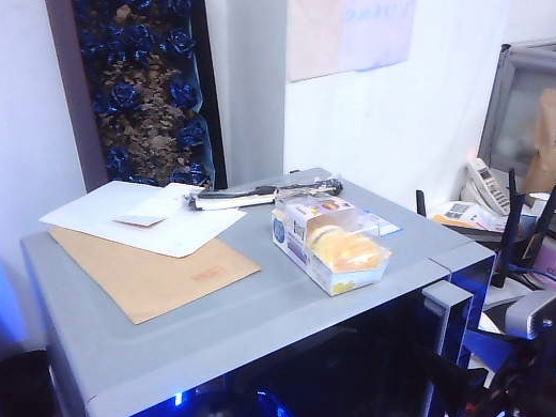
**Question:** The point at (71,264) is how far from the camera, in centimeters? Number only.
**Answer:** 50.5

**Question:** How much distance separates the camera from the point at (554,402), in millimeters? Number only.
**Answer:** 423

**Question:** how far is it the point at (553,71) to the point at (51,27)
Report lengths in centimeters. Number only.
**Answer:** 112.1

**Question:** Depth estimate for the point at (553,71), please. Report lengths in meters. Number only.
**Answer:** 1.217

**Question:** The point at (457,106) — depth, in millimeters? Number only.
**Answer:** 1117

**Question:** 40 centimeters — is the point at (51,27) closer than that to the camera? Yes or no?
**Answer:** no

